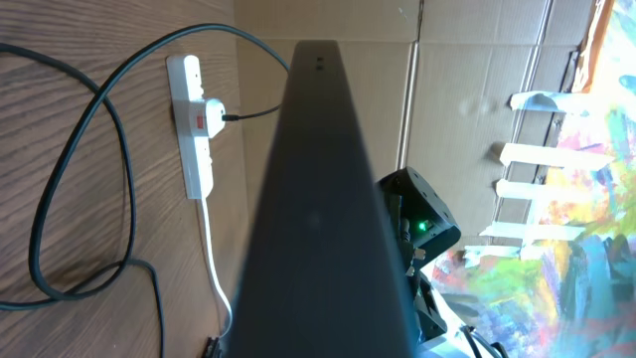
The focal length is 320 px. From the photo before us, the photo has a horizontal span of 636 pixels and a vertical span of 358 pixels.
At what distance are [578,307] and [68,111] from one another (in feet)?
4.911

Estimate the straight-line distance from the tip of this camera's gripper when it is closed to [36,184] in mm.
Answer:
234

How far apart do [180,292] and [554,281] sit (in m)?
1.192

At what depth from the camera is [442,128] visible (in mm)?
884

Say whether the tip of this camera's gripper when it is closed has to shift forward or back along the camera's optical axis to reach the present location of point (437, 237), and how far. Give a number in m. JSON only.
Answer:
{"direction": "forward", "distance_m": 0.156}

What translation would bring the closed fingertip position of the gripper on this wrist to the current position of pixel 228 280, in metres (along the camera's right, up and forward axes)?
(-0.201, -0.191, 0.619)

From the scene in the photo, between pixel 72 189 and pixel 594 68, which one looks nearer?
pixel 72 189

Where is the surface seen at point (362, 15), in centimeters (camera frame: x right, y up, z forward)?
(10.4, 39.5, 77.4)

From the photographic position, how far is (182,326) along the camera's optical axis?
47.2cm

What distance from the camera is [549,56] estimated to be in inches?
32.13

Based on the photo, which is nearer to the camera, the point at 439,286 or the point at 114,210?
the point at 114,210

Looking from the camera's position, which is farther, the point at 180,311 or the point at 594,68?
the point at 594,68

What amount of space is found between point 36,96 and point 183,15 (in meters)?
0.309

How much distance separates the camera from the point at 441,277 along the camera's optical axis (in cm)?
107.4

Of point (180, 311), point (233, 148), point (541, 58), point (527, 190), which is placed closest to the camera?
point (180, 311)

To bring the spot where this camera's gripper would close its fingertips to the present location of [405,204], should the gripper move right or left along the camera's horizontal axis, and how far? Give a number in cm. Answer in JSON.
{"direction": "right", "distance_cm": 6.4}

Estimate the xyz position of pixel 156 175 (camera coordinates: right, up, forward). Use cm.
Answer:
(-19.9, 0.5, 39.3)

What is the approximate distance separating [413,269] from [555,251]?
41.29 inches

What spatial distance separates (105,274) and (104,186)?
8.2cm

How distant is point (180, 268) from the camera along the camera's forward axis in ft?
1.529

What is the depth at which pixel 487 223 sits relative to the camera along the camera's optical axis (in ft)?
3.287

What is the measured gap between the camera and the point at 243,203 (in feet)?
2.844

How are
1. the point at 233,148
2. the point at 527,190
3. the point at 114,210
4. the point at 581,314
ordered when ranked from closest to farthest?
the point at 114,210, the point at 233,148, the point at 527,190, the point at 581,314

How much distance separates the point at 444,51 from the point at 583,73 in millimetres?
379

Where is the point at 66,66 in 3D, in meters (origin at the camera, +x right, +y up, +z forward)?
(-0.192, 0.086, 0.243)

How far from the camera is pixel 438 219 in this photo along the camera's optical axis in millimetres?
239

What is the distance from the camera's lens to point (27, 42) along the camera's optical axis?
8.45 inches
